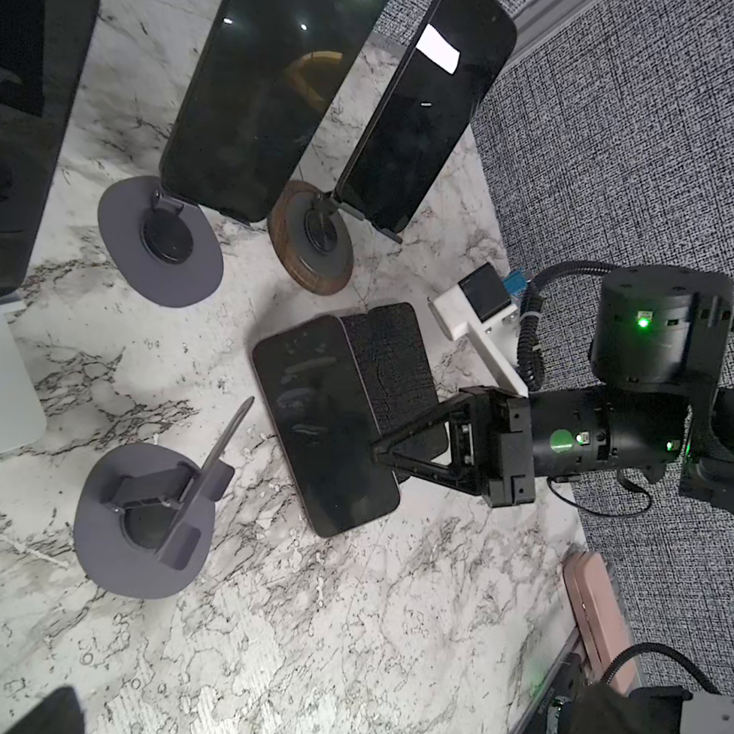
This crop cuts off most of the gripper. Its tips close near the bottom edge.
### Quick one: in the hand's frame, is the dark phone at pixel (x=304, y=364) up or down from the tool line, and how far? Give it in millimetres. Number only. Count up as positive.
-47

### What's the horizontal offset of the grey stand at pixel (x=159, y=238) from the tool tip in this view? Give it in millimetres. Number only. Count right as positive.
-106

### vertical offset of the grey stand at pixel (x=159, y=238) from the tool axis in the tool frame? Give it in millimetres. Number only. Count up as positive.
43

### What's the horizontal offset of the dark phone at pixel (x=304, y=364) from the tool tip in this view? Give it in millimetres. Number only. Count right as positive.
-14

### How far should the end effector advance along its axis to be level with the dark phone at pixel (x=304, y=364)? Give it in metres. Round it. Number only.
0.31

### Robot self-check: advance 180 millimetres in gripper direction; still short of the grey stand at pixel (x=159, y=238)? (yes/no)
yes

